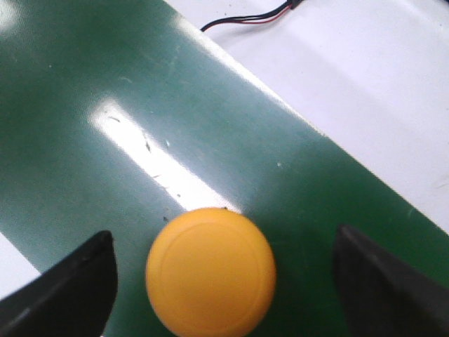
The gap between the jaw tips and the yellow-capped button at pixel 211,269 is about 0.010 metres.
